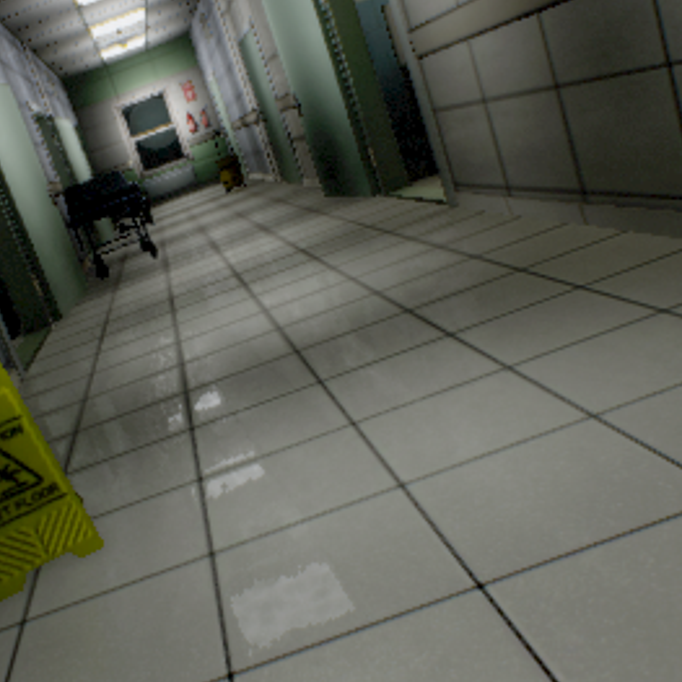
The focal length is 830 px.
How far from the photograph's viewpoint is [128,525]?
234cm

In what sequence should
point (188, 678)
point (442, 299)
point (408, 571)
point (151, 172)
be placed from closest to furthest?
point (188, 678)
point (408, 571)
point (442, 299)
point (151, 172)

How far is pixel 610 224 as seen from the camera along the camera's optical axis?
12.7 feet

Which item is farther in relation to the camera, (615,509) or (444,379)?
(444,379)

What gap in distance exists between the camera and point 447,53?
489cm

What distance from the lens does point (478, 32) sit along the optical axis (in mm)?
4304

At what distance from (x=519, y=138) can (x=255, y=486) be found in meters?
2.76

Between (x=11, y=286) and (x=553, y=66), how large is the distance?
4.26 metres

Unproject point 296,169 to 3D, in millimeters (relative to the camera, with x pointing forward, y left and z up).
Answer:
(11019, 644, 2263)

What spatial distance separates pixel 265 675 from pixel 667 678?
26.0 inches

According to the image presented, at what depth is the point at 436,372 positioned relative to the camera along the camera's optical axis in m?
2.81

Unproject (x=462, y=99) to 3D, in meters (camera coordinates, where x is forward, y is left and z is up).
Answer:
(4.93, -0.66, 1.38)

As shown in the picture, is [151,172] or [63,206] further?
[151,172]

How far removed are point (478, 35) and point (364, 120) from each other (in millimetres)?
2769

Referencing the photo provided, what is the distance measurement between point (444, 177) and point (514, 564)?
13.8 ft

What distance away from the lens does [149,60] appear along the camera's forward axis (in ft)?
59.0

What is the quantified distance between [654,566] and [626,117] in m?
2.36

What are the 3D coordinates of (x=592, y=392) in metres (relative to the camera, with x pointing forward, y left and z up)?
(2.32, -0.63, -0.14)

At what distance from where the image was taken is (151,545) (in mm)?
2174

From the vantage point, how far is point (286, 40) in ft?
25.6

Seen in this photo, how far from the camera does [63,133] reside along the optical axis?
11909 millimetres

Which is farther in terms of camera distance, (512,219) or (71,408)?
(512,219)

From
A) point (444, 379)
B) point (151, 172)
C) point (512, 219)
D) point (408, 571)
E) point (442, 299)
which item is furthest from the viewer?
point (151, 172)
